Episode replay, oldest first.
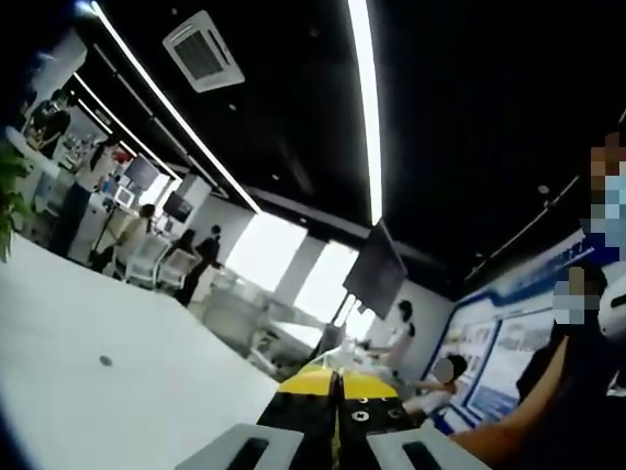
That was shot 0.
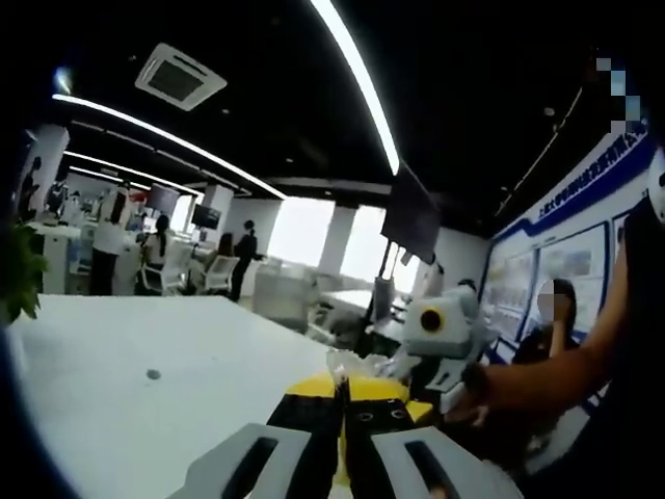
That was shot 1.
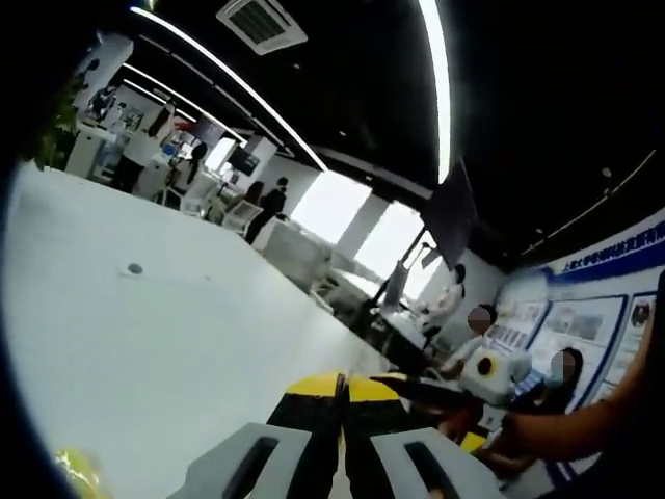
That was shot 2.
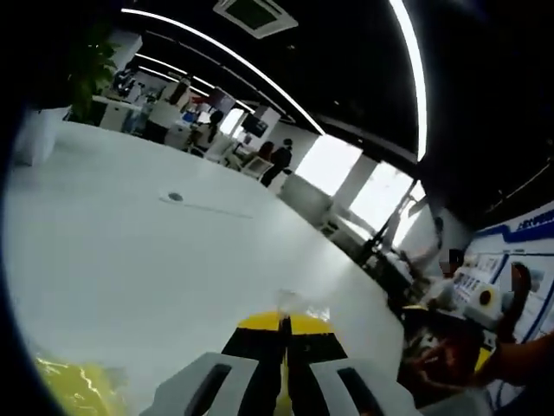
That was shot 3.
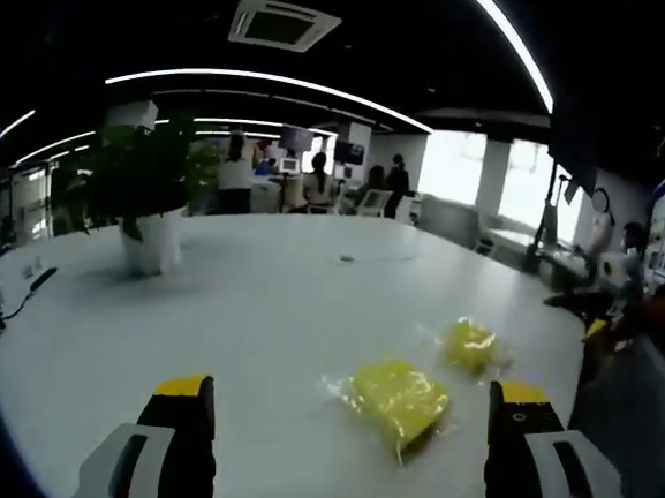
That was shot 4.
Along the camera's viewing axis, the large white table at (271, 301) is 39 cm out.
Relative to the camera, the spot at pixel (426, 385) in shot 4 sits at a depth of 20 cm.
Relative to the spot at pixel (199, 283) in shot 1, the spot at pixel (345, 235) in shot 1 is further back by 242 cm.
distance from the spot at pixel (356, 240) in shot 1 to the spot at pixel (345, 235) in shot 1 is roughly 29 cm
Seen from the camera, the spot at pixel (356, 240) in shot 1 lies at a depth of 505 cm.
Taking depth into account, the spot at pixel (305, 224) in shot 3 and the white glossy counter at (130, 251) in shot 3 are 78 cm apart.
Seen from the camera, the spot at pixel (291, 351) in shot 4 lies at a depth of 28 cm.
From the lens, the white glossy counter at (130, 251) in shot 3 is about 18 cm away.
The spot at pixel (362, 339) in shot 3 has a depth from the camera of 30 cm.
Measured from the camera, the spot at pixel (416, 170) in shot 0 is 229 cm away.
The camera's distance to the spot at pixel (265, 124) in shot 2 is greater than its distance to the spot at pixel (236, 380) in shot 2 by 427 cm.
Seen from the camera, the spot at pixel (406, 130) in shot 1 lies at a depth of 219 cm.
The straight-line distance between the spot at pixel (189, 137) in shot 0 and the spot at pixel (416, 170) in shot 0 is 444 cm.
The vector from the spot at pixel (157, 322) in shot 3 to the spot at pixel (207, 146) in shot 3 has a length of 267 cm.
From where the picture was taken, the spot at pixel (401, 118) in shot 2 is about 233 cm away.
